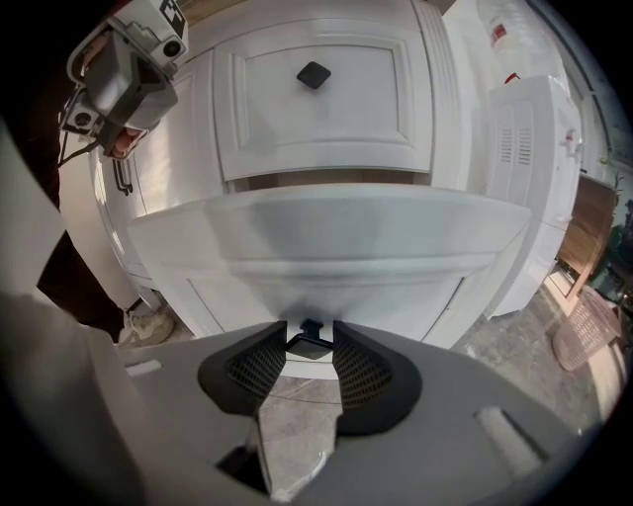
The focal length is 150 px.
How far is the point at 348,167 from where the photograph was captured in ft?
0.579

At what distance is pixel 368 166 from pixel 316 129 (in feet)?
0.266

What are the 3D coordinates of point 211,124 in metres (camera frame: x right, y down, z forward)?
(-0.144, -0.180, 0.151)

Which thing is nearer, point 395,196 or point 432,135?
point 395,196

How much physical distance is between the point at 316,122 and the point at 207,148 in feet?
0.534

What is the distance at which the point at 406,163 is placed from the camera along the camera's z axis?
6.36 inches

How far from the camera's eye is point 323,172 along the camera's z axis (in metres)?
0.187

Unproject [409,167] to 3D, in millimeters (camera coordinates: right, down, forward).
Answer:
(131, -109, 163)

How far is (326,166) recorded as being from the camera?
0.178 meters

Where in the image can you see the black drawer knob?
(312, 345)

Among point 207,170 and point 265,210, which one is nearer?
point 265,210

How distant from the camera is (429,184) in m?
0.169

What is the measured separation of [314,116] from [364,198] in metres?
0.165

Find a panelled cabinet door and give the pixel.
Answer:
(316, 100)

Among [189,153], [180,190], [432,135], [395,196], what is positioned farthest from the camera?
[180,190]

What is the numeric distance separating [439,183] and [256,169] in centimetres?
25.9

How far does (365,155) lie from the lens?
0.541ft

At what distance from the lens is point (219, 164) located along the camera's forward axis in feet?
0.600

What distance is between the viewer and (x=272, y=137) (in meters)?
0.164
